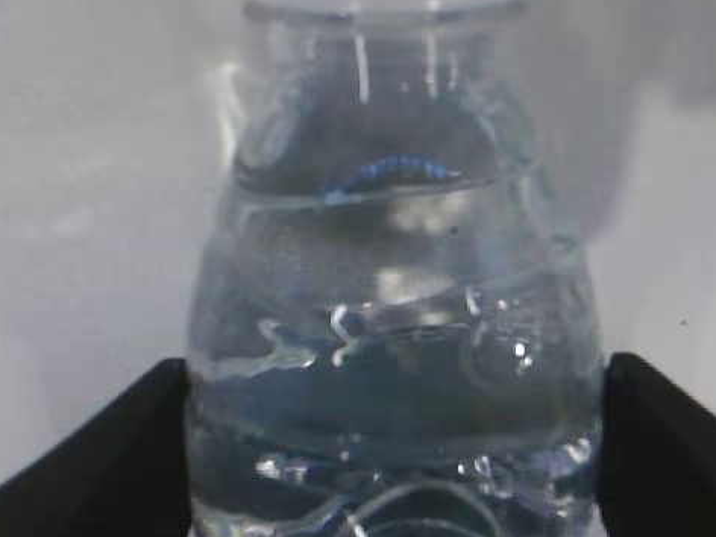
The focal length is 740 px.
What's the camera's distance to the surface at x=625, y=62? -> Approximately 11.8cm.
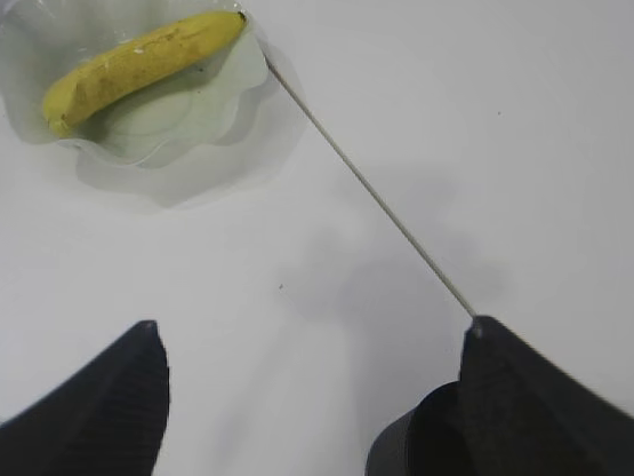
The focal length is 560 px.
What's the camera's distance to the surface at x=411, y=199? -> Approximately 49.0cm.
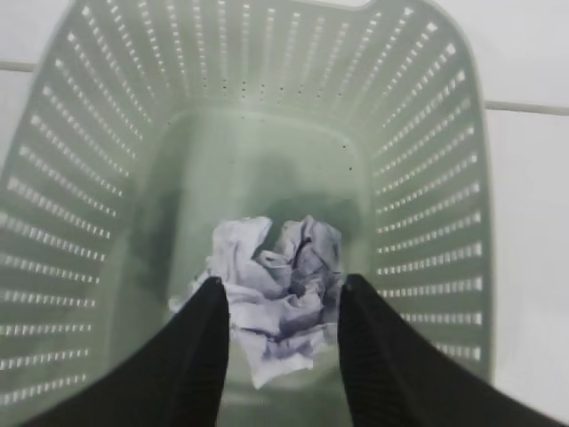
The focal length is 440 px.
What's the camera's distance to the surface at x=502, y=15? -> Approximately 27.1cm.
